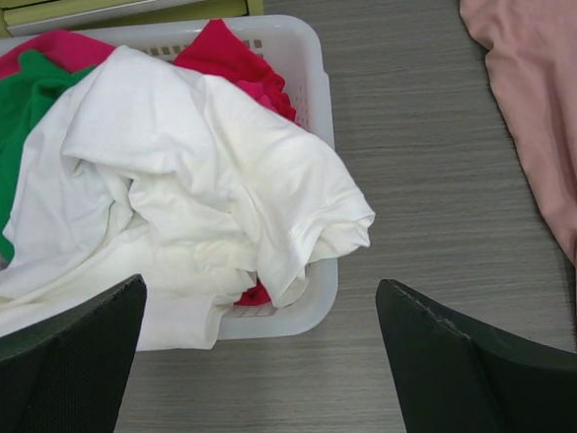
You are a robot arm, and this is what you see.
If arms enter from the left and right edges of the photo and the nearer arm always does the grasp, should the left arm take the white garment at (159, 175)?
yes
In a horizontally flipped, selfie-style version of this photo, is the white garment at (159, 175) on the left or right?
right
